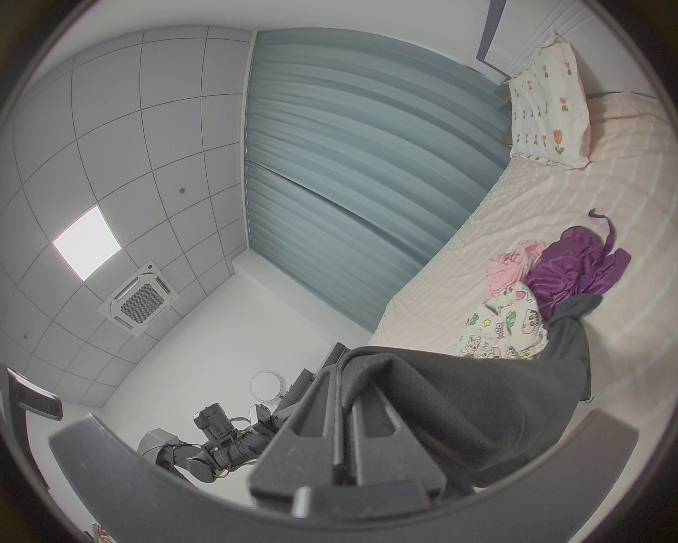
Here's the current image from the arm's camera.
* **point <234, 287> camera distance (feet):** 10.4
* **viewer distance to point <283, 385> (feet):** 8.2
* **3D dist point <493, 283> to point <310, 325> (feet):** 9.1
* **depth margin point <385, 235> over point <493, 283> (feet):** 4.5
